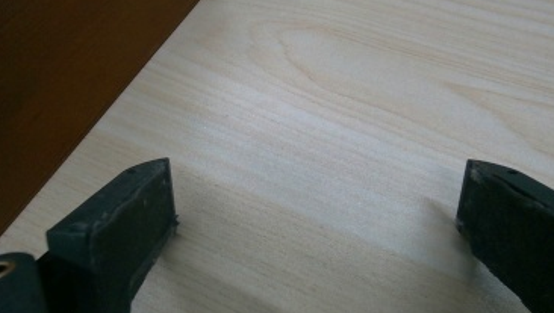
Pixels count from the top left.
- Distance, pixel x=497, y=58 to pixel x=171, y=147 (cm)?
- Roughly 13.0 cm.
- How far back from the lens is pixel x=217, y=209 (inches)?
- Roughly 4.0 in.
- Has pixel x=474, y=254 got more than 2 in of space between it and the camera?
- Yes.
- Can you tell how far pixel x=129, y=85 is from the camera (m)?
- Roughly 0.126 m.
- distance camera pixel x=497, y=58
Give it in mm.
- Roughly 127 mm.
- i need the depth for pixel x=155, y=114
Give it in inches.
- Roughly 4.7 in.
